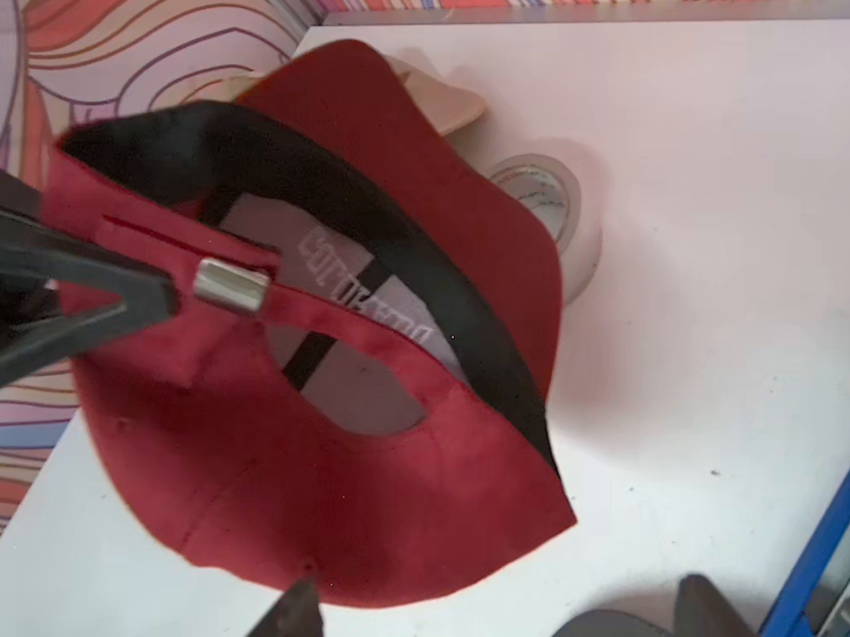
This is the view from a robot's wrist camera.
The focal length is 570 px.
### With y measured upward from the image's bottom edge, is the y of the red baseball cap @ column 336, row 481 less than the y of the silver buckle?
yes

### Where should a robot be, left or right of the silver buckle, to push it away from the side edge of the picture it's nearest?
left

